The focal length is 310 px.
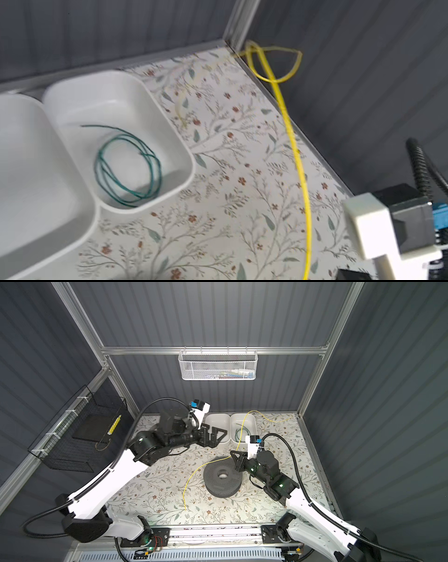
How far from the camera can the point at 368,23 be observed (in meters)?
0.599

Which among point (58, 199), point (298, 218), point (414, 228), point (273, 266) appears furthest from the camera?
point (298, 218)

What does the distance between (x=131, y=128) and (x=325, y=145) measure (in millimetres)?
460

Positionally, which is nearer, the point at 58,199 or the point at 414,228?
the point at 414,228

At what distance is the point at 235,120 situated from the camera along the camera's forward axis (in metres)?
0.695

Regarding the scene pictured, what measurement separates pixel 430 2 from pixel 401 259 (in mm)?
498

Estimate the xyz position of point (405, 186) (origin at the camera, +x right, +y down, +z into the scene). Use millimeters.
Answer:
(117, 28, 190)

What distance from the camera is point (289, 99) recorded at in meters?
0.814

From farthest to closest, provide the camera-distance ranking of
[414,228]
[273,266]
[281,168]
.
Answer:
[281,168]
[273,266]
[414,228]

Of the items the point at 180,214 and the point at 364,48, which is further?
the point at 364,48

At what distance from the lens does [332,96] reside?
0.709m

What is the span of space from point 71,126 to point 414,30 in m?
0.621

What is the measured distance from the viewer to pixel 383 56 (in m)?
0.596

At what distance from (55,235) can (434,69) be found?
2.168ft

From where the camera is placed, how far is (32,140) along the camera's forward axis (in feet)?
1.676

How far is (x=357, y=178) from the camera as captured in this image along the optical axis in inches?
28.45

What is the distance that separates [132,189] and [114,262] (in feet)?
0.370

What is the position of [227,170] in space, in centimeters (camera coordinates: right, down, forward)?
(1.0, 5.8, 61.1)

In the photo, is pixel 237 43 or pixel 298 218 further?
pixel 237 43

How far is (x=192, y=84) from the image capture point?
71.7cm

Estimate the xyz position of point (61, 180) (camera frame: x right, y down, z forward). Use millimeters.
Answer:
(-246, 60, 495)

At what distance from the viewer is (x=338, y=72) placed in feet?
2.235

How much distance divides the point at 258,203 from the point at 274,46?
1.313 ft
